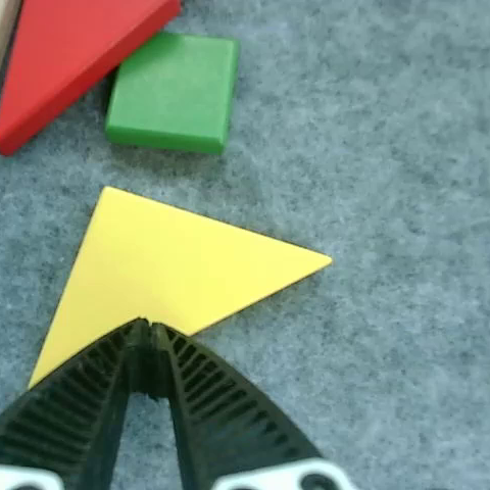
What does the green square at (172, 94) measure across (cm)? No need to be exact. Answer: Just about 3 cm.
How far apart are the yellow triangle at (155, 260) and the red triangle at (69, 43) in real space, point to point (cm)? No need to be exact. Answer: ~7 cm
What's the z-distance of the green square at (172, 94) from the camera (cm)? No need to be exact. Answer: Maybe 13 cm.
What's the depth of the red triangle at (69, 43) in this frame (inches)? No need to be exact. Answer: The camera is 5 in from the red triangle at (69, 43).
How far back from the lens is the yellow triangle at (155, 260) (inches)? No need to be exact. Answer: Maybe 5 in.
